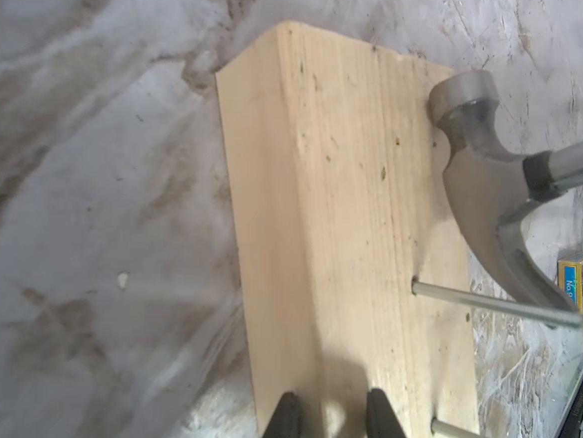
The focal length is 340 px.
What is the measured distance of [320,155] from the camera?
8.8 centimetres

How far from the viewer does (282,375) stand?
9.9cm

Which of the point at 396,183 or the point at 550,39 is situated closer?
the point at 396,183

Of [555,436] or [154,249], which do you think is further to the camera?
[555,436]

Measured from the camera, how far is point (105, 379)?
0.096 metres

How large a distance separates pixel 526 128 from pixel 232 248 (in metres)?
0.270

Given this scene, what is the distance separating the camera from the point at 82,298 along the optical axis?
0.093 metres

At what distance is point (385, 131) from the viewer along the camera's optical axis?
0.332ft

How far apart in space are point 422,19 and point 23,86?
0.177m

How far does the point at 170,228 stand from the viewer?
0.105 meters

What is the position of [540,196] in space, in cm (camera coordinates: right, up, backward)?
(7.0, 0.6, -8.7)

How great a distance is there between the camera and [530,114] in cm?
26.2

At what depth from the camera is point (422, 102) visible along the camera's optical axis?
112 millimetres

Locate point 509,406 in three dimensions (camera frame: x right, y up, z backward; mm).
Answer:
(165, -132, -236)

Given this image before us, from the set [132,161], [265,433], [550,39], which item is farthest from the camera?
[550,39]

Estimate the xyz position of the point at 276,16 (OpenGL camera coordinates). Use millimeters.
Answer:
(-5, 69, -125)

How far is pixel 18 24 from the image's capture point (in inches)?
3.41

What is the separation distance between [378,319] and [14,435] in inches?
3.60

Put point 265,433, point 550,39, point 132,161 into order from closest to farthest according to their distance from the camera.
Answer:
point 265,433 < point 132,161 < point 550,39

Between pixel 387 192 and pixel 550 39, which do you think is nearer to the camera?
pixel 387 192

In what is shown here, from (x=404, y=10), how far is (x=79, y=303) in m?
0.180

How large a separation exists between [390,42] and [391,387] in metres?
0.144
